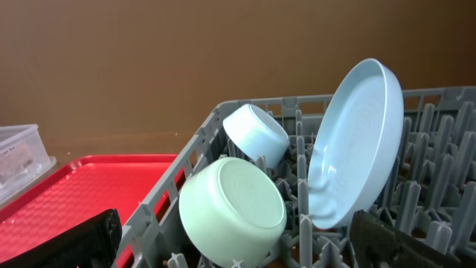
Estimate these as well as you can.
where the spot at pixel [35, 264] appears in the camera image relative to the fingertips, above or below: below
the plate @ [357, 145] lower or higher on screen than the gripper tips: higher
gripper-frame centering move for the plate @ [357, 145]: 5.7 inches right / 2.4 inches down
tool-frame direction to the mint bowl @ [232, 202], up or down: down
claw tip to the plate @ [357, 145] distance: 9.6 inches
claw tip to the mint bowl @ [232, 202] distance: 5.0 inches
